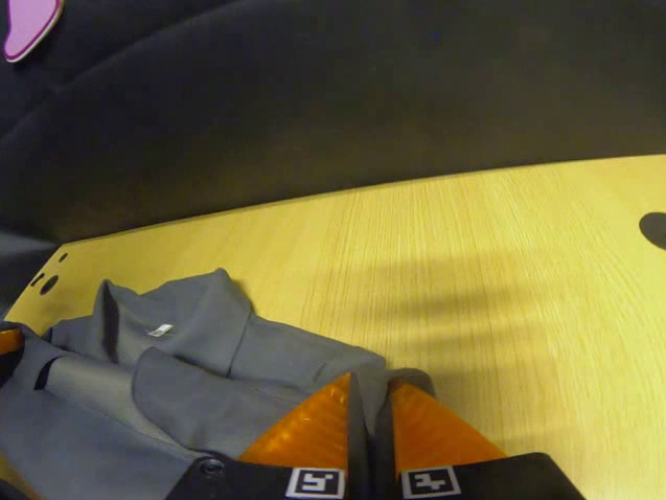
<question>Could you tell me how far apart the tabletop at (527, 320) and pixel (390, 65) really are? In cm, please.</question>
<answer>22.6cm</answer>
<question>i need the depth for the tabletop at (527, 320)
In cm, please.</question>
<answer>17.0cm</answer>
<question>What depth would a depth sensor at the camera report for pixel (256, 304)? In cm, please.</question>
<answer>26.5cm</answer>
